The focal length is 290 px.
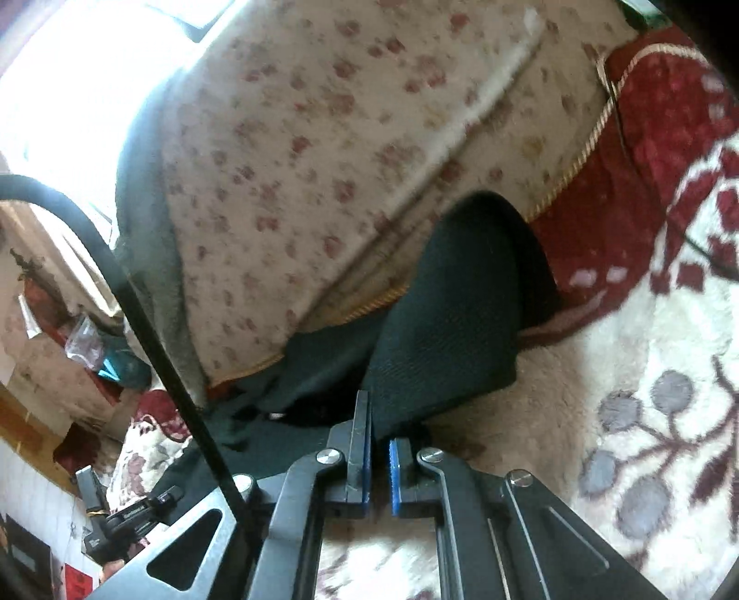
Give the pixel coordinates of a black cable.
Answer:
(139, 314)

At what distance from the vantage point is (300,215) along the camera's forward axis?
12.11 inches

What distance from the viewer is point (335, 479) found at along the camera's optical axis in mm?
76

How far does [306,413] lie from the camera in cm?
23.6

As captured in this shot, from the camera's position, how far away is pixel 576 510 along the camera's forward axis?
0.248 feet

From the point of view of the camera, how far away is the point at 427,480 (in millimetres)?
74

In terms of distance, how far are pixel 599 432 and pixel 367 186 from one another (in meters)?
0.274

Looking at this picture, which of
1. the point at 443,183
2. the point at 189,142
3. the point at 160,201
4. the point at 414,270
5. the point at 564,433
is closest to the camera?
the point at 564,433

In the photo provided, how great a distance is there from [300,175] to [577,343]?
0.323 m

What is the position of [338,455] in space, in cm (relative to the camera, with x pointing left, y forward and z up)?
(1.0, 8.0, -4.0)

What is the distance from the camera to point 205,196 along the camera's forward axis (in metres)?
0.360

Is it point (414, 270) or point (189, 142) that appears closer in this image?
point (414, 270)

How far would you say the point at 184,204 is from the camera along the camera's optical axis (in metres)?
0.377

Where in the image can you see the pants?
(457, 314)

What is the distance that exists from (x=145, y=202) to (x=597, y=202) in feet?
2.202

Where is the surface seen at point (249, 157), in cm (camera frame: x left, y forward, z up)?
(16.8, 31.2, 22.9)

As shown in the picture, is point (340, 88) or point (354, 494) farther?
point (340, 88)

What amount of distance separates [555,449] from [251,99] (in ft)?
1.513

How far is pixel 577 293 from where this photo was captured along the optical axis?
0.152 metres
